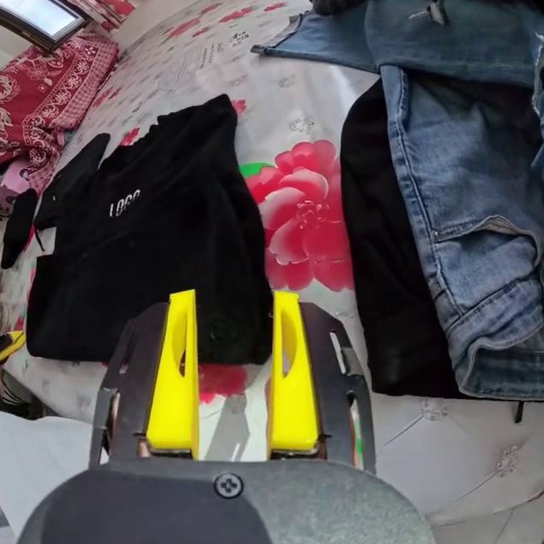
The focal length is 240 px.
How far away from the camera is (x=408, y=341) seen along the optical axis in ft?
0.573

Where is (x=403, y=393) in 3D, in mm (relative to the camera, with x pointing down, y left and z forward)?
(96, -116, 175)

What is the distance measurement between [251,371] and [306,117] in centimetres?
34.4

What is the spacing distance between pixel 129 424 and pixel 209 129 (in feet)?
1.330

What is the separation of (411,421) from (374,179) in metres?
0.223

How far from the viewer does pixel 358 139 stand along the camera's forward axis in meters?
0.258

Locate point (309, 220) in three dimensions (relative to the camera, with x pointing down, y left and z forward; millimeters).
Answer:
(-57, -42, 263)

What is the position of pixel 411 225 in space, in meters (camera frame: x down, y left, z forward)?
(-0.042, -0.122, 0.196)

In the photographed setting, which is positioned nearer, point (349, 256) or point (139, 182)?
point (349, 256)

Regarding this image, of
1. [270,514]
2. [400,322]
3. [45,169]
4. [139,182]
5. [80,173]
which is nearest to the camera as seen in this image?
[270,514]

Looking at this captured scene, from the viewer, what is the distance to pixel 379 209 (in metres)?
0.210

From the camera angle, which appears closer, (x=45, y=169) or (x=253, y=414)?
(x=253, y=414)

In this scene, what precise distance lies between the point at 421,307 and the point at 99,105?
54.60 inches

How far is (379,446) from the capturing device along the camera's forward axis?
0.169m

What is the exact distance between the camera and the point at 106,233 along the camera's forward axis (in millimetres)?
359

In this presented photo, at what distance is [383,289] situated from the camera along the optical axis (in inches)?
7.64

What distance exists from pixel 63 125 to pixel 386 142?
1.326m

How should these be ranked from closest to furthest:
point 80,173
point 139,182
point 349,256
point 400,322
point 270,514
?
point 270,514, point 400,322, point 349,256, point 139,182, point 80,173

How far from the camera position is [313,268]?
0.803 ft

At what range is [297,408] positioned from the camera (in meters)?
0.066

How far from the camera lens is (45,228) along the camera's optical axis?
55.2 cm

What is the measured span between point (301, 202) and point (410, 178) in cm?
12.0

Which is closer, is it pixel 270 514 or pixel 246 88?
pixel 270 514
